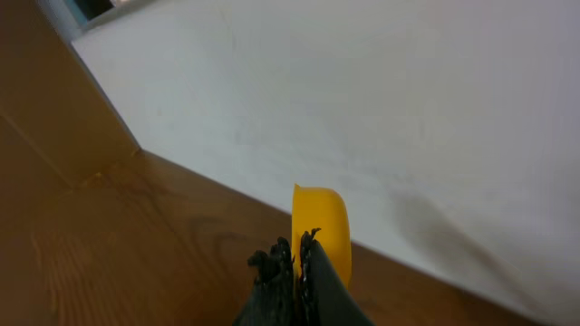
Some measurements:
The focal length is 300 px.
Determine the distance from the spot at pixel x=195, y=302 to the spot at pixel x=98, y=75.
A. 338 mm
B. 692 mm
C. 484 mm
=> B.
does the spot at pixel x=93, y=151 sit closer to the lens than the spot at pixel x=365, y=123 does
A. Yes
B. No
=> B.
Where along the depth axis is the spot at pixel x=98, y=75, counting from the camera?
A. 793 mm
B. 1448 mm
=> A.
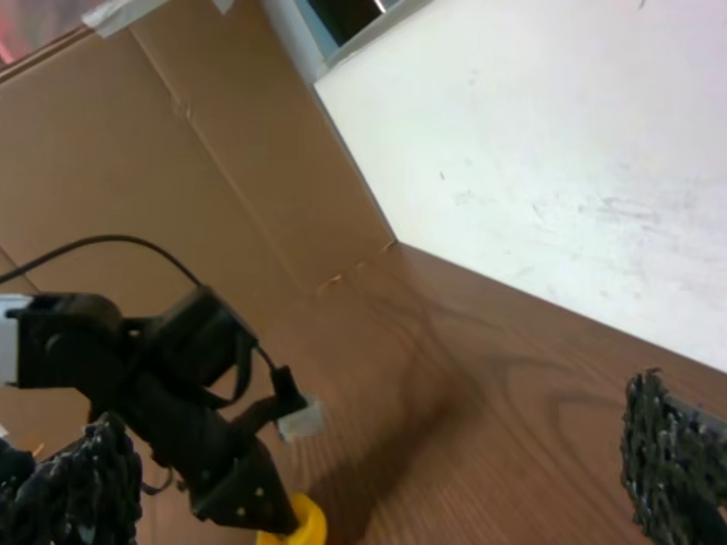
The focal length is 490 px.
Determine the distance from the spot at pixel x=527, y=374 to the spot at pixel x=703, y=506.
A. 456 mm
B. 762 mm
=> A.
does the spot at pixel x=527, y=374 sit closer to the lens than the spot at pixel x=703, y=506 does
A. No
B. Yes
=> A.
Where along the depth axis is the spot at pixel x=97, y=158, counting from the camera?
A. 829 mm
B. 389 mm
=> A.
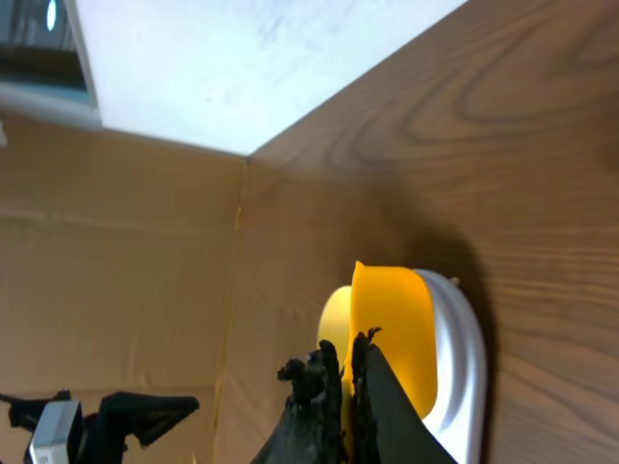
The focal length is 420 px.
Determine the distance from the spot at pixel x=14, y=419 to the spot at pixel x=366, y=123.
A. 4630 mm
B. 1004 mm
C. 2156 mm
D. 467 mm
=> D.
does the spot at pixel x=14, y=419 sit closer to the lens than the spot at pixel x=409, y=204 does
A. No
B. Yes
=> B.
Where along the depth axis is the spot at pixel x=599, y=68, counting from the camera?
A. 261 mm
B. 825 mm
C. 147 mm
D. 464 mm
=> A.
